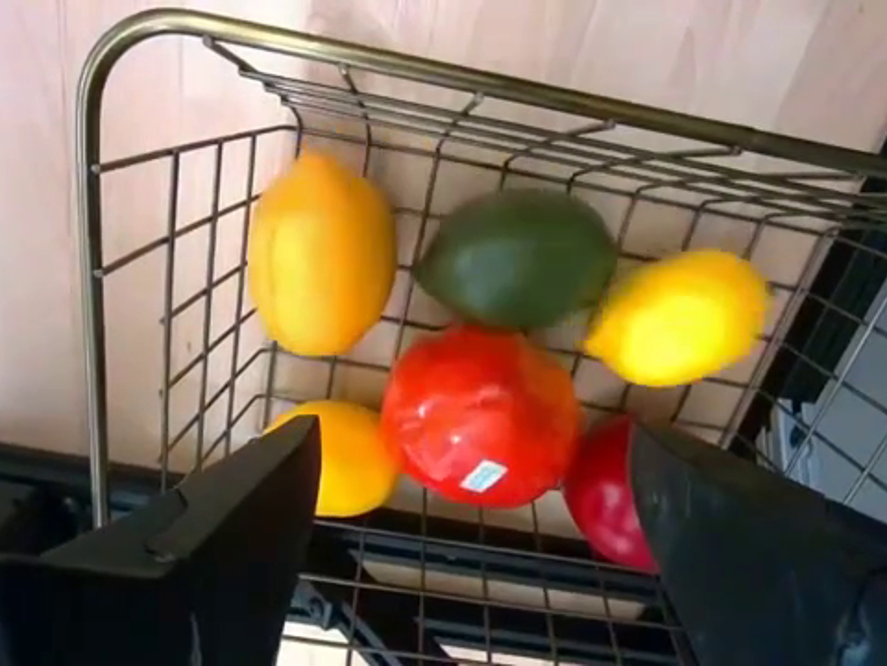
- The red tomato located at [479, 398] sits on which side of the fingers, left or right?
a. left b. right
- b
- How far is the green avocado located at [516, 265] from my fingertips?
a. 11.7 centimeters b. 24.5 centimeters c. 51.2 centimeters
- a
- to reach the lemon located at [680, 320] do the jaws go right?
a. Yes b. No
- a
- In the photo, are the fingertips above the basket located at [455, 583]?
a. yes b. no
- a
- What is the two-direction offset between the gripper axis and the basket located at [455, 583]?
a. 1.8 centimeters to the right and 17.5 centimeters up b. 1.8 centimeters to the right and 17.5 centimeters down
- b
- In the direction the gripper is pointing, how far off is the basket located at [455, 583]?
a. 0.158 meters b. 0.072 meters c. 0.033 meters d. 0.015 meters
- a
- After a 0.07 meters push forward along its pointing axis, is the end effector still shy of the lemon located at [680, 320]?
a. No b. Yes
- b
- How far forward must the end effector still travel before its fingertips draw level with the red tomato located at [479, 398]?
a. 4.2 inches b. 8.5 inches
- a
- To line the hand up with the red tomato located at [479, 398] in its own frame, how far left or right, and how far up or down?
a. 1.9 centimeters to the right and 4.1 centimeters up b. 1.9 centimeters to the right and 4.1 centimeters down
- b
